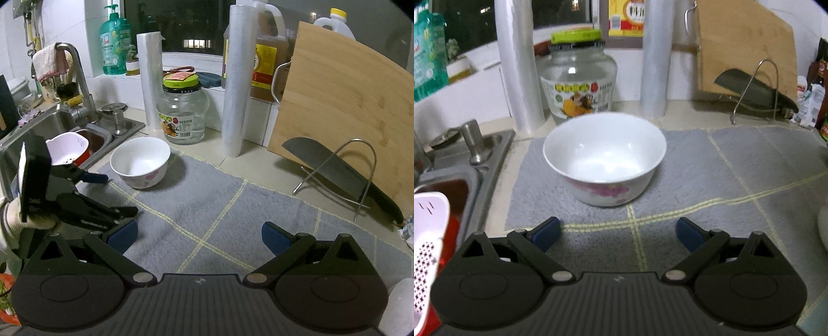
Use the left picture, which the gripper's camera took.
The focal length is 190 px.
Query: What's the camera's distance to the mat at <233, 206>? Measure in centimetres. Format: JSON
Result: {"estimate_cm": 30.8}
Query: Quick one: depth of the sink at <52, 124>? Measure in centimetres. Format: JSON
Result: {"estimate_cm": 67.6}
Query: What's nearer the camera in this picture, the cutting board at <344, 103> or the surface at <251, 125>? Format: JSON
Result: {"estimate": "cutting board at <344, 103>"}
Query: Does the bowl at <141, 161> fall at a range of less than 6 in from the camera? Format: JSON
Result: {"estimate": false}
